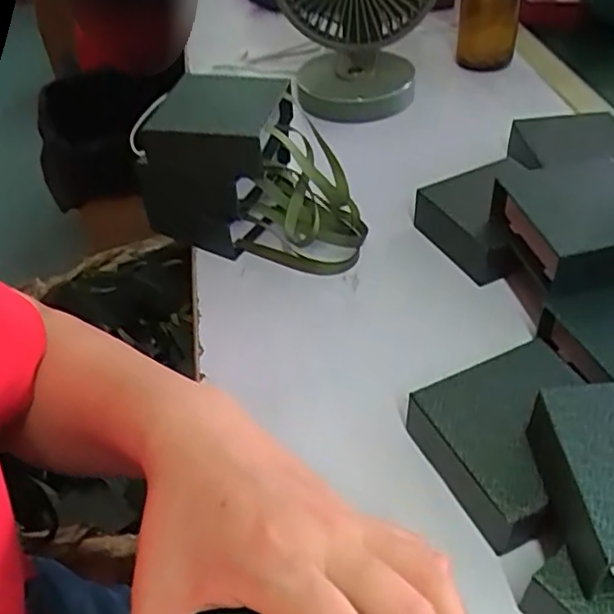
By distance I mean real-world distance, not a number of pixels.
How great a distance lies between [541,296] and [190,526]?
0.899 ft

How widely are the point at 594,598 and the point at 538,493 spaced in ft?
0.166

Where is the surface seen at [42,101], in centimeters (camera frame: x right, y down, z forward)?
(-51.3, -39.9, 123.4)

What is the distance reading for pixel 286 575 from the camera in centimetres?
21.6

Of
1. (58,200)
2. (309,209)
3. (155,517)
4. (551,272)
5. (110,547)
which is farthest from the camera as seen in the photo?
(58,200)

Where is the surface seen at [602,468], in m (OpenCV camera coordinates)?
(0.129, 0.071, 0.279)

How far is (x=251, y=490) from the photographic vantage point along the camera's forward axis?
9.69 inches

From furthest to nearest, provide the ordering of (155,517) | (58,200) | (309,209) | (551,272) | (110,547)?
(58,200) → (110,547) → (309,209) → (551,272) → (155,517)

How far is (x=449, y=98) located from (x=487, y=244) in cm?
22.7

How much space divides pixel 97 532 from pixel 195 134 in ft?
1.365

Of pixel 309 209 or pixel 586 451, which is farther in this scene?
pixel 309 209

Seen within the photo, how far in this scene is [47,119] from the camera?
3.977 ft

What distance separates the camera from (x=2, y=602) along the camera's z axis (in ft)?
0.849

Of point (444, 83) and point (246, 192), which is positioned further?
point (444, 83)

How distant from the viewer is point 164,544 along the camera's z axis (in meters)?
0.249

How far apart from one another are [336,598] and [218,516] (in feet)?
0.181

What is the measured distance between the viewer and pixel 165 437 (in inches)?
11.07

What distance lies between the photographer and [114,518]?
0.726 metres

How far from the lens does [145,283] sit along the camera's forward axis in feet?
2.902

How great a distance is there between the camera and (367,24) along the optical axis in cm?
61.4

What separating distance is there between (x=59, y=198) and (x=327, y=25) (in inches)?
32.75

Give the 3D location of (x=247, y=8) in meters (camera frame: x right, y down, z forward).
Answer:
(-0.079, -0.400, 0.854)

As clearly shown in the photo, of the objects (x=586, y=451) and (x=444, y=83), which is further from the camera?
(x=444, y=83)
